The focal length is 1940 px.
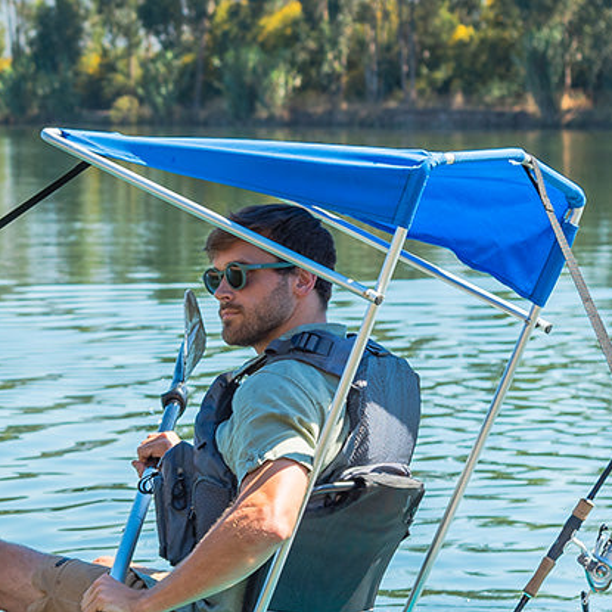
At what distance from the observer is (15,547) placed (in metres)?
5.97

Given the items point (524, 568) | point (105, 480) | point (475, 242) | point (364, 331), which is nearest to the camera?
point (364, 331)

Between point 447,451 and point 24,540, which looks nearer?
point 24,540

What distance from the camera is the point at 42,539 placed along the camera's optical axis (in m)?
9.06

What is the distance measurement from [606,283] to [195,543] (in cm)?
1543

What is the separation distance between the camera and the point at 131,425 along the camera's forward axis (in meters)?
12.0

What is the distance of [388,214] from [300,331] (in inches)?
16.0

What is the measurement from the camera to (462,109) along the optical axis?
77.1 meters

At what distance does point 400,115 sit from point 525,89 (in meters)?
5.08

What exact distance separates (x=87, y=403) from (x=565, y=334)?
19.0ft

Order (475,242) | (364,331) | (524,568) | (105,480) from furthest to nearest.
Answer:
(105,480) > (524,568) > (475,242) > (364,331)

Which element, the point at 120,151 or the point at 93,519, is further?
the point at 93,519

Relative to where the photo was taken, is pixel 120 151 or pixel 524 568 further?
pixel 524 568

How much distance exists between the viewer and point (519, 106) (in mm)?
77234

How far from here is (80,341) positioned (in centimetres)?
1595

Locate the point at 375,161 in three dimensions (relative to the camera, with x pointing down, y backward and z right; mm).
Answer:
(-390, -5291, 186)

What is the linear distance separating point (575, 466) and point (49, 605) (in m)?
5.55

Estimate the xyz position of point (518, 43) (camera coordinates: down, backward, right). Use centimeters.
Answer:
(-1015, -7621, 818)

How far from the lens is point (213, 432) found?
549 cm

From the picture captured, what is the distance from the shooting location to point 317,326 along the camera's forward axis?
17.9 ft

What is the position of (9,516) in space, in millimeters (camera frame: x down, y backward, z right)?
(1041, -9493, -1461)

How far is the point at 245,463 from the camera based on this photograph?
17.2 ft

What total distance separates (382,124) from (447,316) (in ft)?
191
